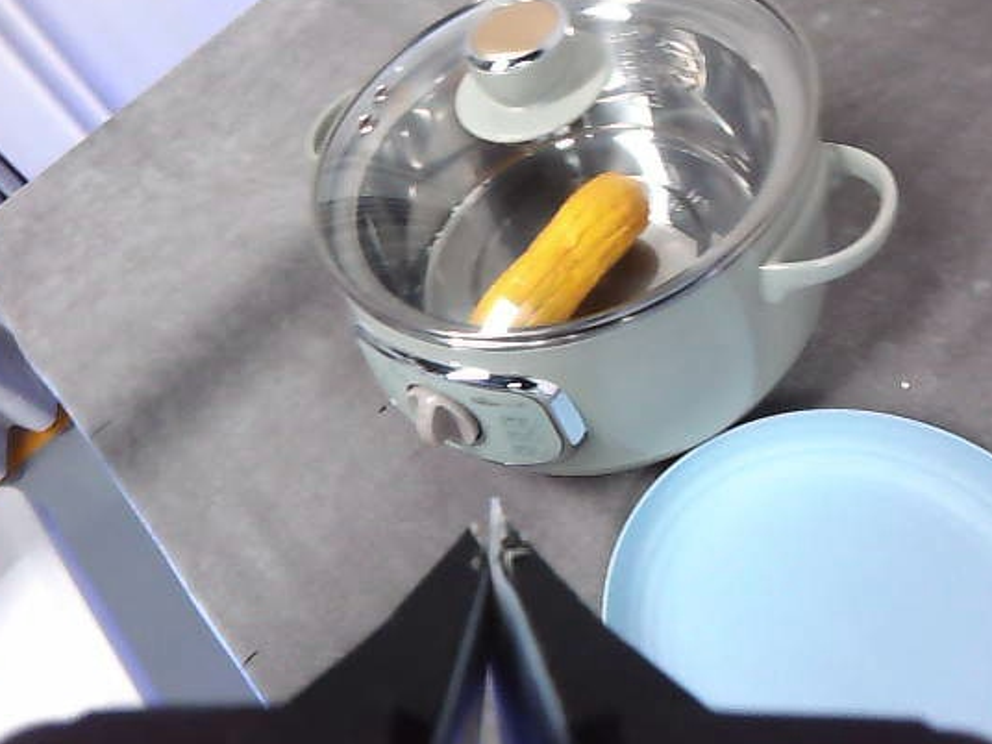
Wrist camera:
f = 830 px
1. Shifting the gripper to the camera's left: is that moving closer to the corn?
no
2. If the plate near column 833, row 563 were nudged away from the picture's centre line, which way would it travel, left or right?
right
